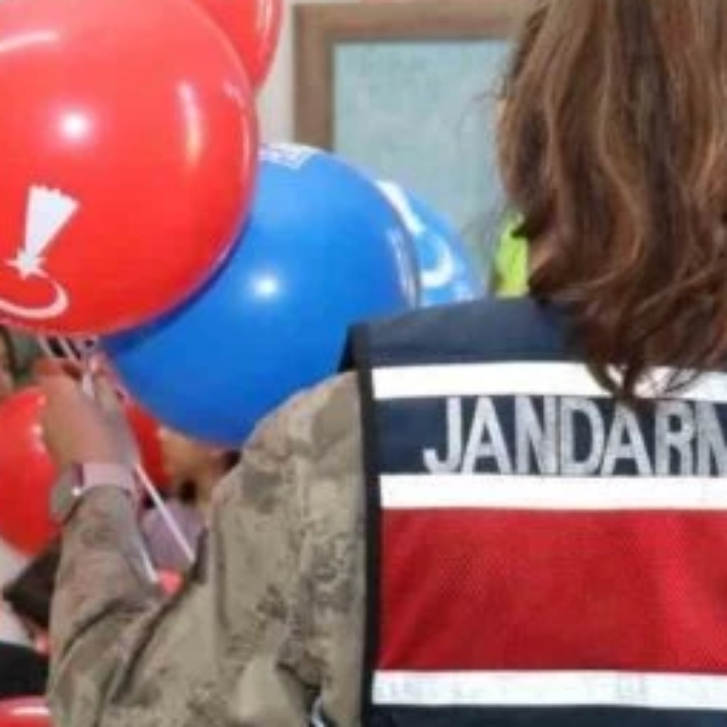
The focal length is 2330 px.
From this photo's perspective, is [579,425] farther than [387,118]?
No

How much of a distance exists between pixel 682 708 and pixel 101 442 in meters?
0.53

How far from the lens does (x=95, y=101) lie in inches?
65.6

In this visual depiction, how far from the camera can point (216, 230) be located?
173cm

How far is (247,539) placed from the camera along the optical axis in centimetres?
139

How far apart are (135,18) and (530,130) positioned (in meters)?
0.40

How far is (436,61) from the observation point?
5930 millimetres

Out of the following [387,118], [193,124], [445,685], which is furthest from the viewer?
[387,118]

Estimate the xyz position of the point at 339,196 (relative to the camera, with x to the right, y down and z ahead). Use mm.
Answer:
(-20, -130, 1840)

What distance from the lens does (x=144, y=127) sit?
167cm

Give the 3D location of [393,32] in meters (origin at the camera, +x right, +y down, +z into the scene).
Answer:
(0.07, -0.82, 5.92)

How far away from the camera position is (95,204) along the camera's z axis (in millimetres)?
1664

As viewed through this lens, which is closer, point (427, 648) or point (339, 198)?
point (427, 648)

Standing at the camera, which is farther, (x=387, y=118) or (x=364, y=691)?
(x=387, y=118)

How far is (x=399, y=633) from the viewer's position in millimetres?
1351

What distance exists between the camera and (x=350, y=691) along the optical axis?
137cm

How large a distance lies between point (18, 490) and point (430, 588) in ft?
8.35

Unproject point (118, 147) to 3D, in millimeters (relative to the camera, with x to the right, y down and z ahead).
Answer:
(-174, -153, 1662)

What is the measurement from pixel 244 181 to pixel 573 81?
402mm

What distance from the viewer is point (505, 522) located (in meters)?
1.35

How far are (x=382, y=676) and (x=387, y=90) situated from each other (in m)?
4.68

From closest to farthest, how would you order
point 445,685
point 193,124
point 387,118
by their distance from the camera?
point 445,685 → point 193,124 → point 387,118

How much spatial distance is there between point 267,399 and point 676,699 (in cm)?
53
